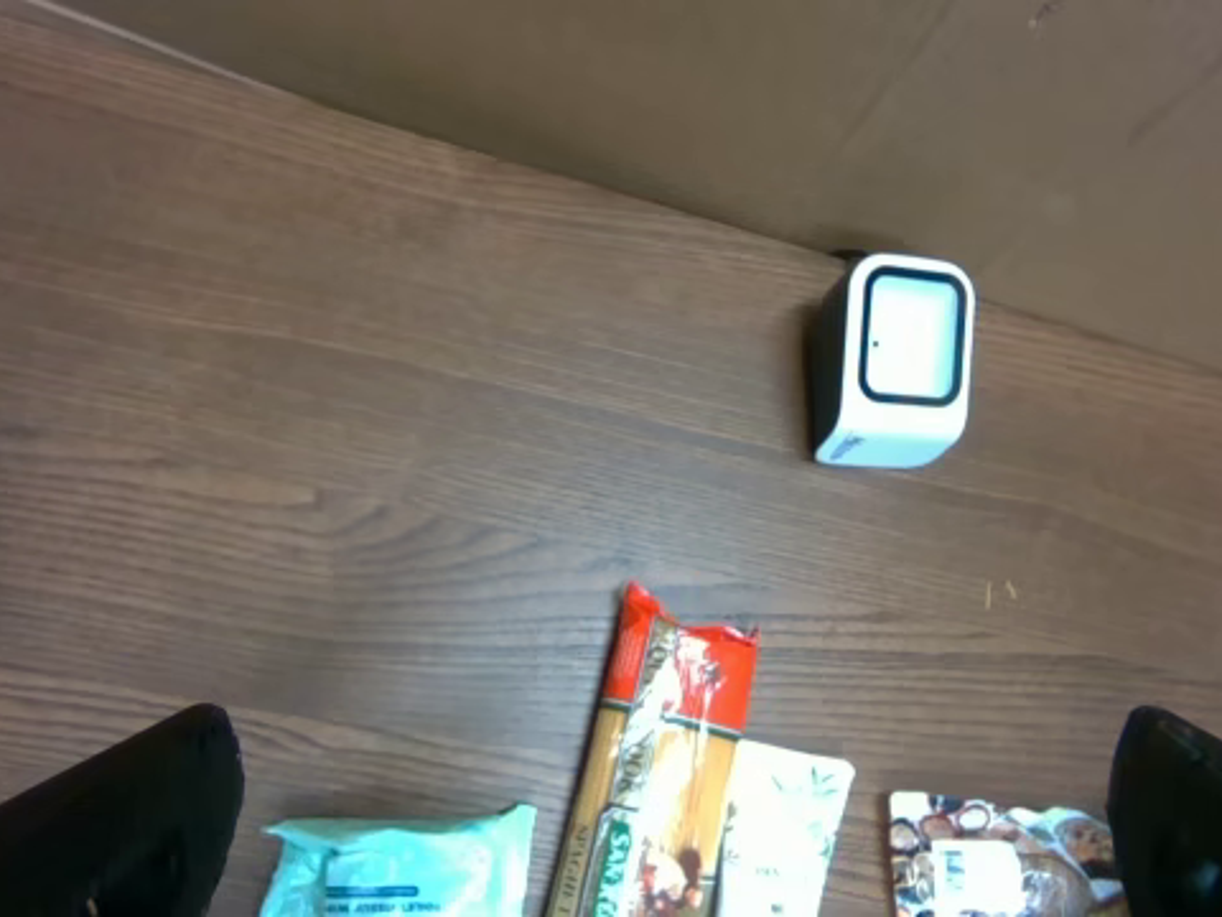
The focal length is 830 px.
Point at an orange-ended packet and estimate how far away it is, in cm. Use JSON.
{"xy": [640, 854], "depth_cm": 43.2}
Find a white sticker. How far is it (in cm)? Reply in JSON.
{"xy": [978, 867], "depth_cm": 51.2}
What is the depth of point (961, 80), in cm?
46.1
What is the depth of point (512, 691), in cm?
47.3
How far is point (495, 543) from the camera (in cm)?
49.5
